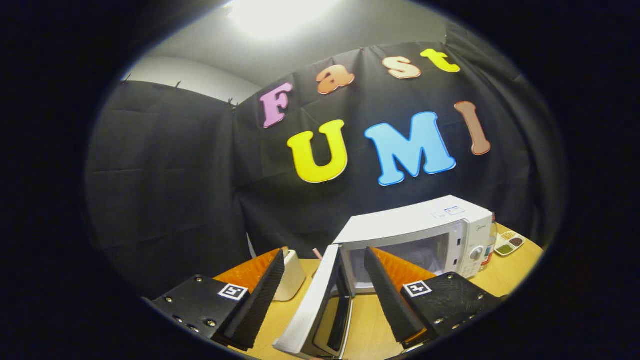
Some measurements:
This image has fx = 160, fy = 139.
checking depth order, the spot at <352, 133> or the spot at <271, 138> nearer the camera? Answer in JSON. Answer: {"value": "spot at <352, 133>"}
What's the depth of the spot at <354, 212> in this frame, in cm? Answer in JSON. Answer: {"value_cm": 72.7}
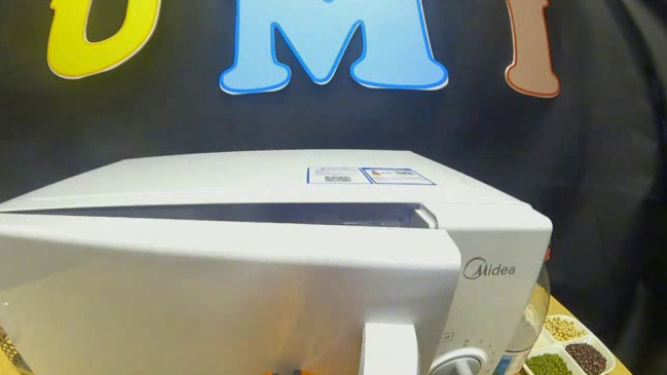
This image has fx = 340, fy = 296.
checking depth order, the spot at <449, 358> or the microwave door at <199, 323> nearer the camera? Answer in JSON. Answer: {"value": "microwave door at <199, 323>"}
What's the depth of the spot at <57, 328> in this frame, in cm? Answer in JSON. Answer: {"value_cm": 13.3}
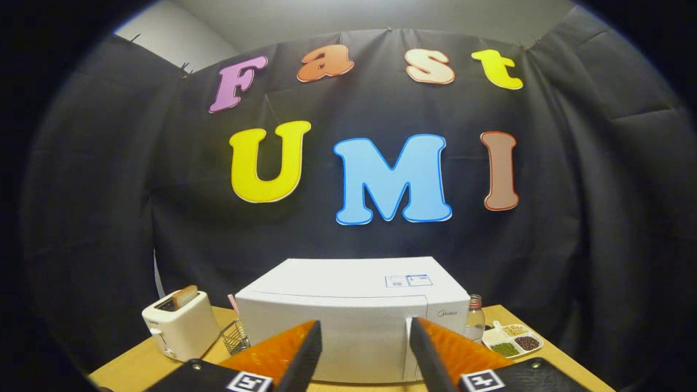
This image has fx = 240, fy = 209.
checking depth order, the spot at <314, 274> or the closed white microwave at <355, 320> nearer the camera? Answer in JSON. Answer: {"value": "closed white microwave at <355, 320>"}
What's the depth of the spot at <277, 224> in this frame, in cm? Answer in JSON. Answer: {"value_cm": 74.8}
